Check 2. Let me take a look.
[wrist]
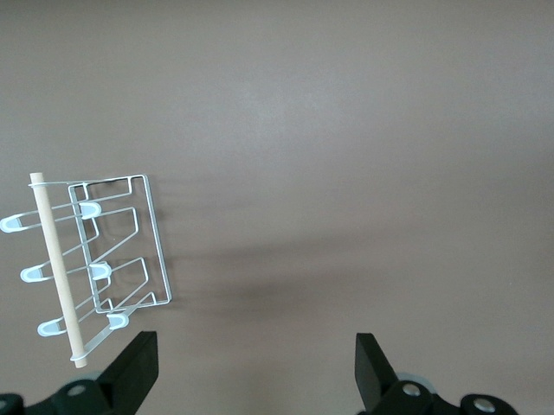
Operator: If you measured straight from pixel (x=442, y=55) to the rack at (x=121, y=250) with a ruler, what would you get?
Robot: From pixel (x=442, y=55) to the rack at (x=121, y=250) it is 61.9 centimetres.
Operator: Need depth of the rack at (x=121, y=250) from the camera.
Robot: From the viewpoint of this photo, the rack at (x=121, y=250) is 57.5 centimetres away.
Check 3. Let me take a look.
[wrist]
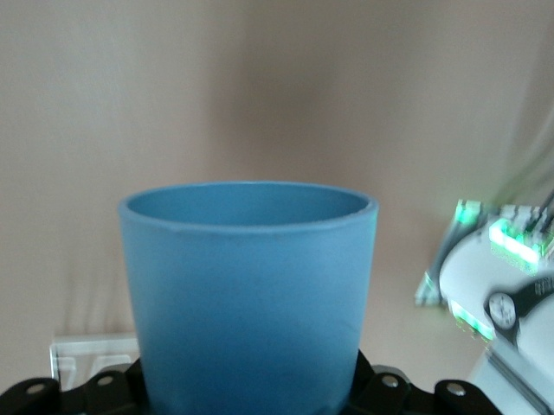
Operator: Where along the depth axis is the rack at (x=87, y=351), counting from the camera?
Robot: Relative to the camera, the rack at (x=87, y=351) sits at a depth of 43.6 centimetres.
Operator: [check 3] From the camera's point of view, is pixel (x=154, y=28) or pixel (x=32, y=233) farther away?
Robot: Depth comparison of pixel (x=32, y=233) and pixel (x=154, y=28): the farther is pixel (x=32, y=233).
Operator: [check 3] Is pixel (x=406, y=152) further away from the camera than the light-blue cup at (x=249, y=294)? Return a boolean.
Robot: true
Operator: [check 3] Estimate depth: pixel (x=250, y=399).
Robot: Looking through the camera, pixel (x=250, y=399) is about 9.0 centimetres away.
